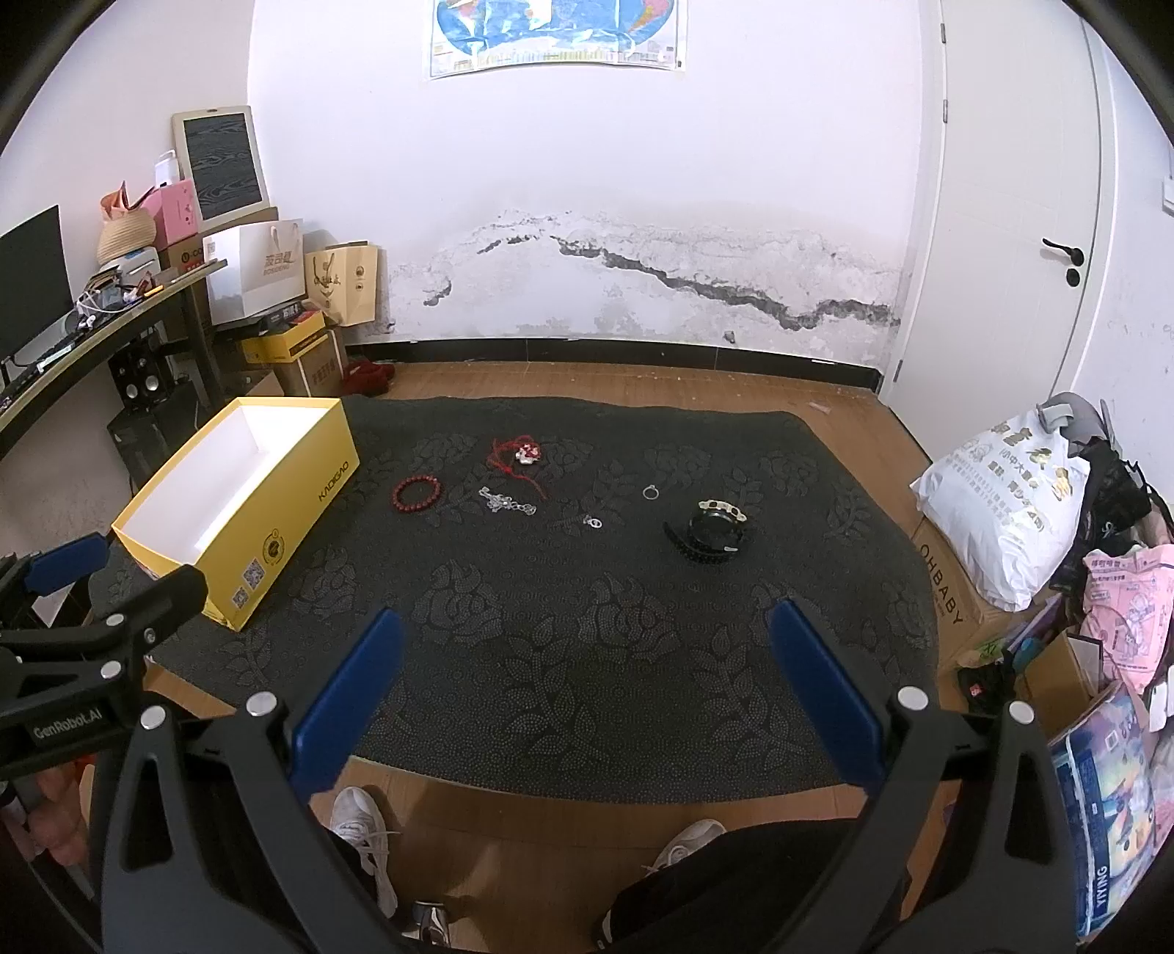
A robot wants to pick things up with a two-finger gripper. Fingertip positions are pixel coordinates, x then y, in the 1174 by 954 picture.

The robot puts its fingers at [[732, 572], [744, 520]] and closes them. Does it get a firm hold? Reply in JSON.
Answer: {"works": true}

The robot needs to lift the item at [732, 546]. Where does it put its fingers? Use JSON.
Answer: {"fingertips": [[682, 528], [748, 544]]}

